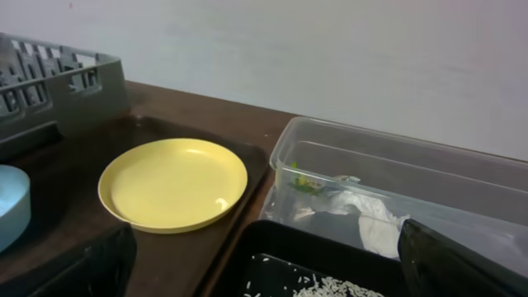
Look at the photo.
You're trying to reach the light-blue bowl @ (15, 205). Move left or right?
=> Looks like left.
Along the gripper's forward direction, how far do the fingertips have left to the plate @ (173, 184)?
=> Estimated 237 millimetres.
At what distance from the camera does the light-blue bowl appear?
=> Roughly 245 millimetres.
In which lateral direction, left or right, does the plate @ (173, 184) sit relative to the gripper?
=> I'd say left.
